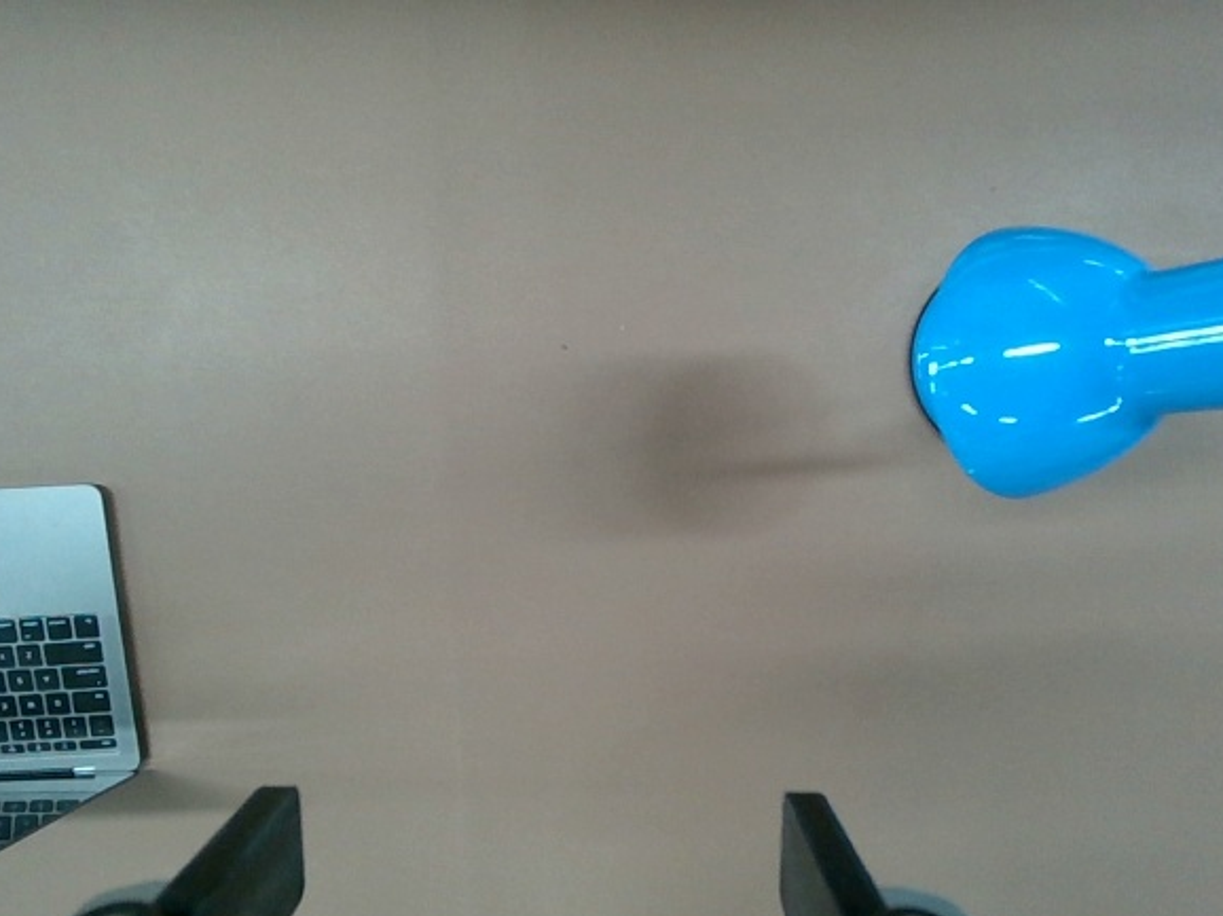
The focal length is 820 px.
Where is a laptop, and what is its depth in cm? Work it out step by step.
Location: (32, 730)
Opposite edges: (32, 489), (32, 830)
Size in pixels = 830 - 489 = 341 px
Real size ~ 22.8 cm
Distance from the camera = focal length * real size / size in pixels = 820 * 22.8 / 341 = 54.8 cm
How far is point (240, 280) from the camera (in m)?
0.551
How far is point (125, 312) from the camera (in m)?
0.553
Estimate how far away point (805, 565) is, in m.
0.589
